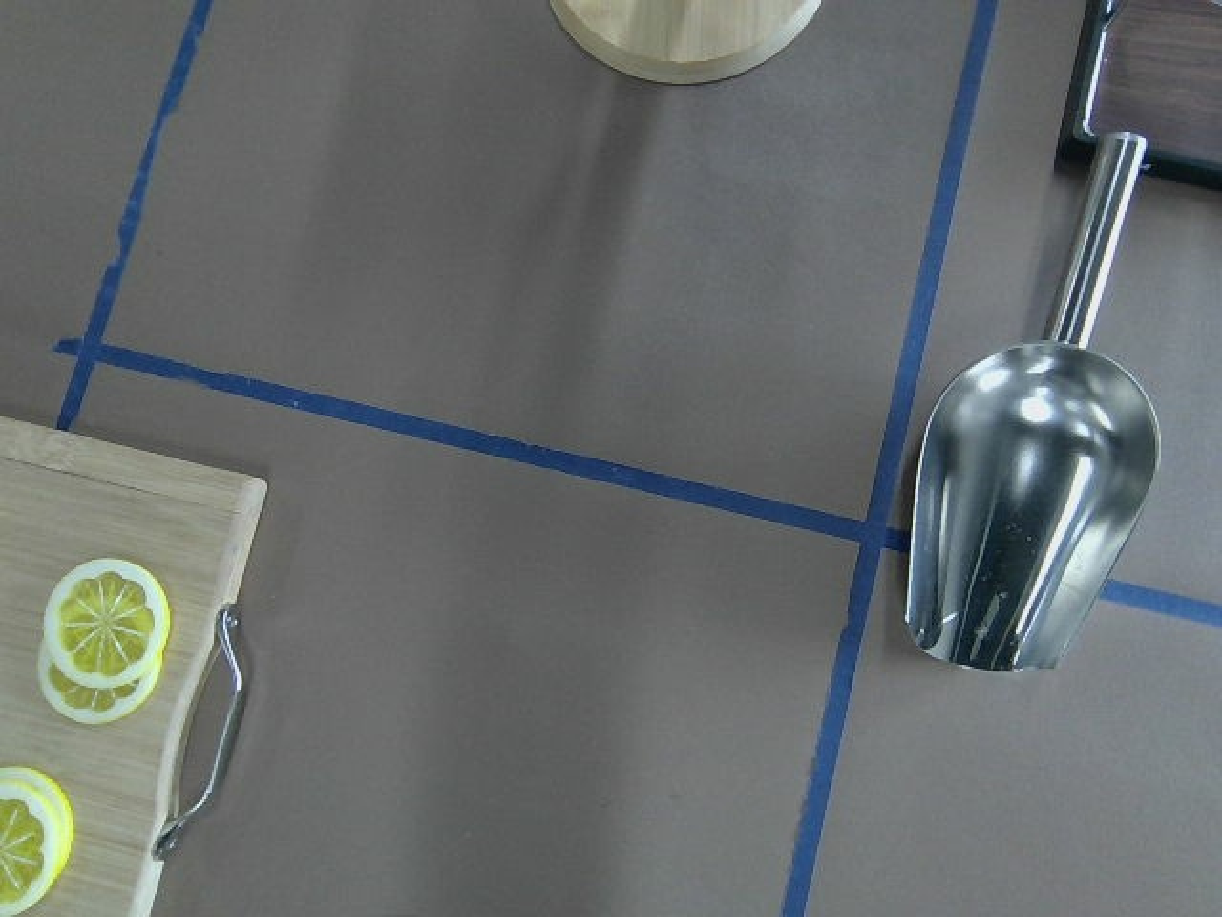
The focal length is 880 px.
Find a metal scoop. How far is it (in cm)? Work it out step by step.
Location: (1041, 438)
Edges: (968, 369), (1158, 443)
Apparent size = √((1158 - 968)² + (443 - 369)²) = 204 px
Real size ≈ 8.4 cm
Depth = focal length · real size / apparent size = 880 · 8.4 / 204 = 36.2 cm
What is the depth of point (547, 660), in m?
0.417
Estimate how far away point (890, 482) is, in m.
0.420
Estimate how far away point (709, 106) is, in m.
0.449
